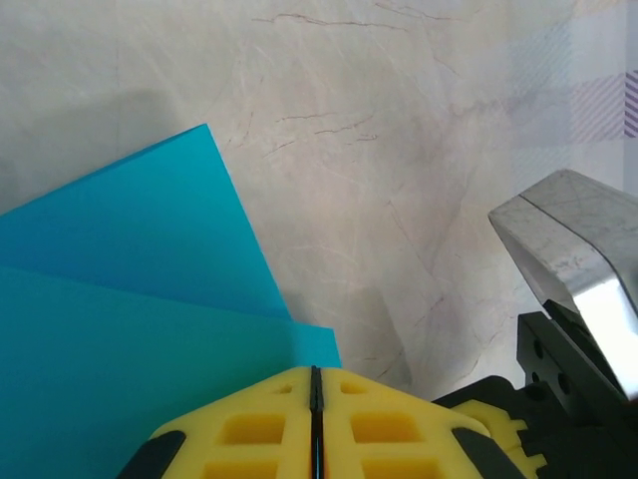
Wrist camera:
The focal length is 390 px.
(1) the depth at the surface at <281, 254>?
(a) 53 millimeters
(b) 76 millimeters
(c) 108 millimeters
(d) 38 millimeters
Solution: (c)
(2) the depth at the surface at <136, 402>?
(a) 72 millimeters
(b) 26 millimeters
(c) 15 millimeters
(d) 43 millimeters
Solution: (a)
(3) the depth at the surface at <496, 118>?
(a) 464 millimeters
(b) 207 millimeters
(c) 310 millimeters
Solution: (b)
